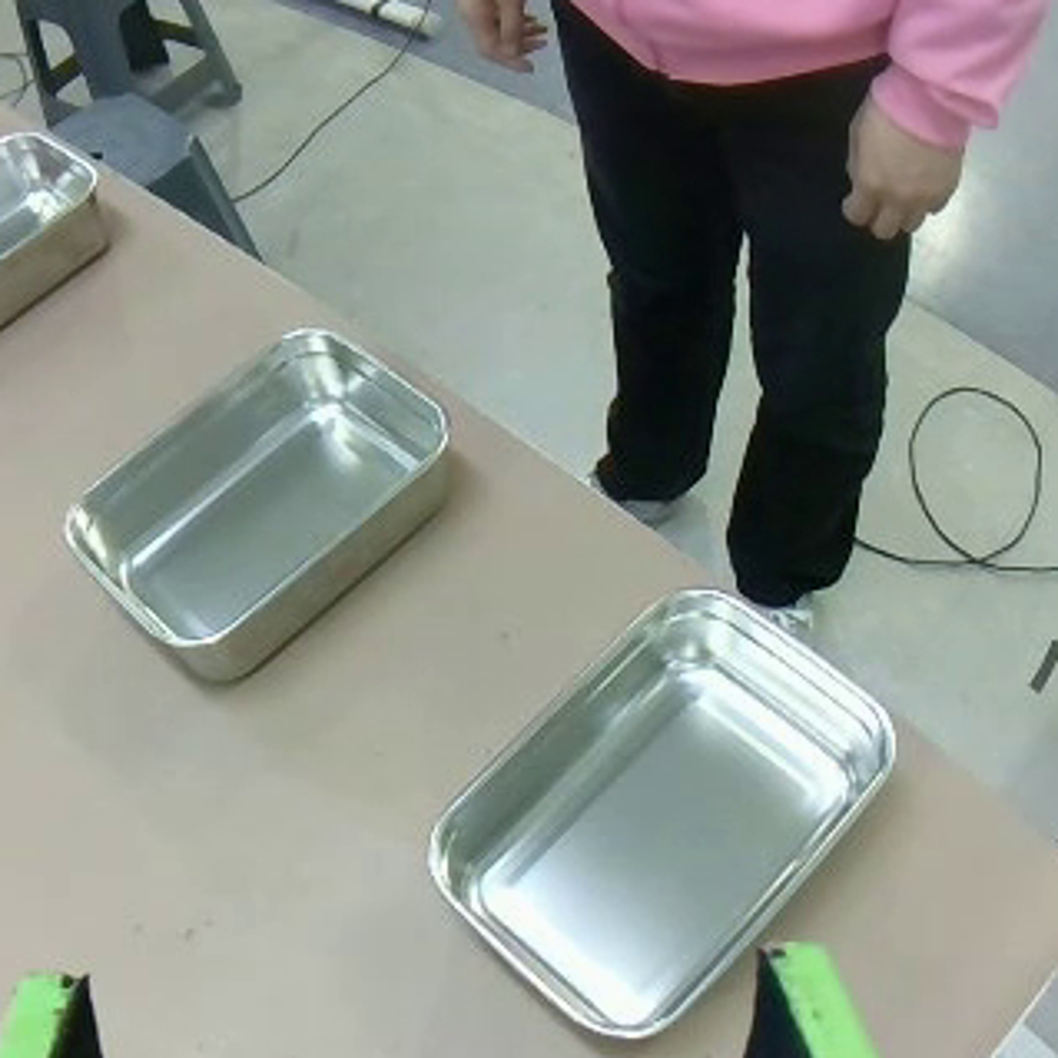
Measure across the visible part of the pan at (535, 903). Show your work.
Real size ≈ 13.0 cm
Edge pixels: (557, 699), (775, 917)
Apparent size = √((775 − 557)² + (917 − 699)²) = 308 px
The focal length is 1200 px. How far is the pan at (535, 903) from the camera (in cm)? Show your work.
Depth = focal length × real size ÷ apparent size = 1200 × 13.0 ÷ 308 = 50.6 cm
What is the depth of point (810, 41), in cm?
71.4
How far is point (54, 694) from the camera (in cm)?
62.1
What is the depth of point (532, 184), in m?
2.033
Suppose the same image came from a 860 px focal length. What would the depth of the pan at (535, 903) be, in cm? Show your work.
Depth = focal length × real size ÷ apparent size = 860 × 13.0 ÷ 308 = 36.3 cm
